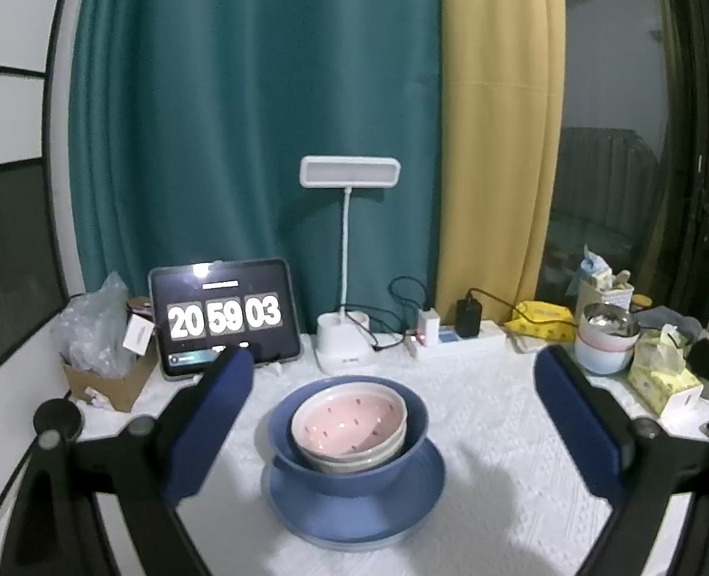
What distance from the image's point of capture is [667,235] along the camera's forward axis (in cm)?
101.1

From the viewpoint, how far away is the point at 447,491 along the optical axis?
385mm

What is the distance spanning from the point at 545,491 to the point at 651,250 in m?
1.294

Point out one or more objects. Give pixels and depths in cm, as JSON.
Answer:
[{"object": "pink speckled bowl", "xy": [349, 419], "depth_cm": 42.7}, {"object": "tablet clock", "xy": [224, 318], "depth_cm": 59.7}, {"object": "blue bowl", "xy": [354, 472], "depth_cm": 32.7}, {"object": "power strip", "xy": [454, 342], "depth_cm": 67.1}, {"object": "blue plate", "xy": [357, 514], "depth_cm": 34.0}, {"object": "white desk lamp", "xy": [348, 342], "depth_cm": 65.1}]

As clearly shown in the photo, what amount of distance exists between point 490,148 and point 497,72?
5.22 inches

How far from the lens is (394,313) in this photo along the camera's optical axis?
2.387ft

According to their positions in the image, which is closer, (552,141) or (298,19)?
(298,19)

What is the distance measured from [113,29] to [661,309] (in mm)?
1262

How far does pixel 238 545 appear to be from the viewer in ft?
1.008

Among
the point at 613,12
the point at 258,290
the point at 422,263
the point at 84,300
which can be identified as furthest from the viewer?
the point at 613,12

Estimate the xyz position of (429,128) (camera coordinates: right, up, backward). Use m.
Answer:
(0.130, 0.281, -0.602)

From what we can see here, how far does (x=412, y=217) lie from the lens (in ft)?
2.190

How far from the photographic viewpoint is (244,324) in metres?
0.610

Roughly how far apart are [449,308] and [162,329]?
53.3 centimetres

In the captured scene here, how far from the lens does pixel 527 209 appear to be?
2.031 ft

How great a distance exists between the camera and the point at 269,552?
305 millimetres

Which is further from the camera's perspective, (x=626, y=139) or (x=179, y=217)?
(x=626, y=139)

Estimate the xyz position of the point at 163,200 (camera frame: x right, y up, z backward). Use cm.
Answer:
(-34.1, 14.5, -58.1)
